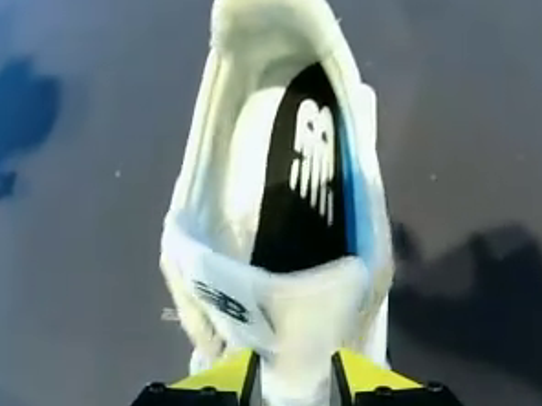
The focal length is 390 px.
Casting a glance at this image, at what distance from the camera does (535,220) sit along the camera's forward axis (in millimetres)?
206

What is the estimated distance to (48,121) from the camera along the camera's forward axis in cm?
27.9

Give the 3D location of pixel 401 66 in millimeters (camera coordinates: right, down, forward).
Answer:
(85, -90, 234)

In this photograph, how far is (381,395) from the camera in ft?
0.275

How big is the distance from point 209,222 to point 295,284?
0.208 feet

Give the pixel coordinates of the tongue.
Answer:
(273, 306)

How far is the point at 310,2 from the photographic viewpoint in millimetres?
127

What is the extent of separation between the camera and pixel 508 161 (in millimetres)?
214

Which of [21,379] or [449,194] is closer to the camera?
[449,194]

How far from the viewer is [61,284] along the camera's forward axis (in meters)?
0.256

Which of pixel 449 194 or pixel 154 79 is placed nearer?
pixel 449 194

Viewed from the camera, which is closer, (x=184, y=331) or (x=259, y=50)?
(x=259, y=50)

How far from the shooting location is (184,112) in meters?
0.256

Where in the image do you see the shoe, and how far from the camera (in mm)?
(259, 103), 179 mm

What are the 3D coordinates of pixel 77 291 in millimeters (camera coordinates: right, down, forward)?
(-142, 64, 253)

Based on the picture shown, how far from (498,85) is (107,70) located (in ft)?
0.950

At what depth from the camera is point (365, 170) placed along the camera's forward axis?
0.142 meters

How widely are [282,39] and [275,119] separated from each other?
1.72 inches

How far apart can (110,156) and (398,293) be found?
215 mm
